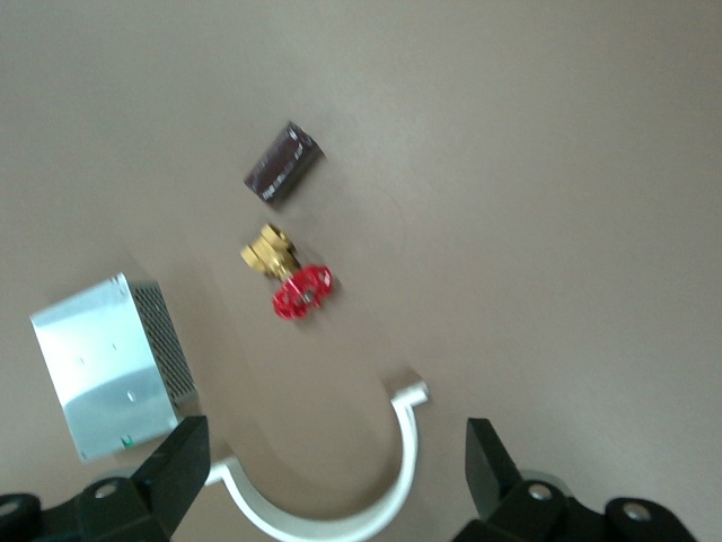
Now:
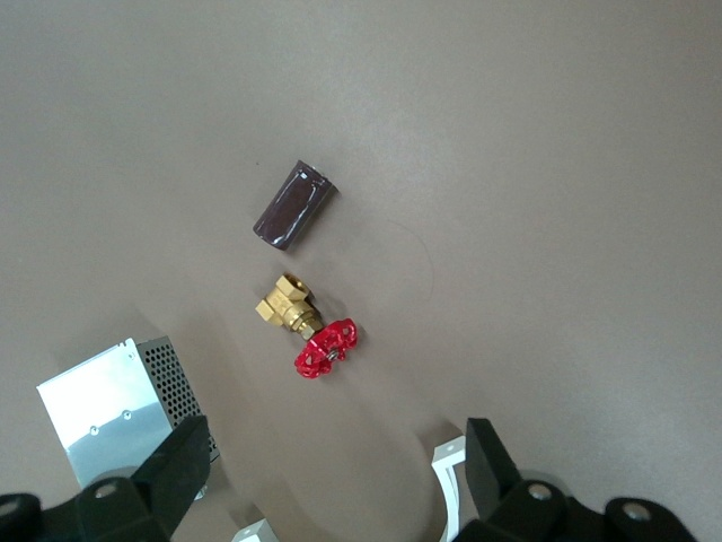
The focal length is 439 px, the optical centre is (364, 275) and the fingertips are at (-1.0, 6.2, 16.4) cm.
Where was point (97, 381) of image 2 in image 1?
[90, 319]
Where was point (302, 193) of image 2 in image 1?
[291, 152]
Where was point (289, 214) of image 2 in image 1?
[278, 170]
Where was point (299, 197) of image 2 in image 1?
[287, 154]
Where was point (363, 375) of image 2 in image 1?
[335, 321]
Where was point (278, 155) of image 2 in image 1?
[270, 117]
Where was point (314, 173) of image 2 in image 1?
[302, 134]
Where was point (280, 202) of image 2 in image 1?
[270, 158]
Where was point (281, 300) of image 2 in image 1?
[265, 248]
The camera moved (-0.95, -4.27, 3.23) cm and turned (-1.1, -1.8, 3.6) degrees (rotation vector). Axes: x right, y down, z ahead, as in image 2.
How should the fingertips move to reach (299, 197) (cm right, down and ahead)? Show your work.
In image 1: (287, 154)
Lens distortion: small
With the camera's turn undone = (287, 154) rotated by (1.1, 1.8, -3.6) degrees = (293, 150)
Shift in y = 150 − 197 = -47 px
Pixels from centre = 150 − 275 = -125 px
Depth = (focal length × move down − pixels from centre × move ahead) / shift = (439 × (-4.27) − (-125) × 3.23) / (-47) = (-1874.53 − (-403.75)) / (-47) = -1470.78 / (-47) = 31.3 cm
Right of the camera = (x − centre x) × depth / focal length = (299 − 364) × 31.3 / 439 = -4.6 cm
Down from the camera = (y − centre y) × depth / focal length = (197 − 275) × 31.3 / 439 = -5.6 cm
From the fingertips = (right, down, depth) − fingertips = (-4.6, -5.6, 31.3) − (-1.0, 6.2, 16.4) = (-3.6, -11.8, 14.9) cm
Is that point where the fingertips would close? no
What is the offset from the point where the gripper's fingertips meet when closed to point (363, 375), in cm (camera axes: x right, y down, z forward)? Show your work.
In image 1: (335, 321)
Lens distortion: small
With the camera's turn undone = (335, 321) rotated by (1.1, 1.8, -3.6) degrees = (352, 314)
Shift in y = 314 − 375 = -61 px
Pixels from centre = 314 − 275 = 39 px
Depth = (focal length × move down − pixels from centre × move ahead) / shift = (439 × (-4.27) − 39 × 3.23) / (-61) = (-1874.53 − 125.97) / (-61) = -2000.5 / (-61) = 32.8 cm
Right of the camera = (x − centre x) × depth / focal length = (363 − 364) × 32.8 / 439 = -0.1 cm
Down from the camera = (y − centre y) × depth / focal length = (375 − 275) × 32.8 / 439 = 7.5 cm
From the fingertips = (right, down, depth) − fingertips = (-0.1, 7.5, 32.8) − (-1.0, 6.2, 16.4) = (0.9, 1.3, 16.4) cm
Is that point where the fingertips would close? no
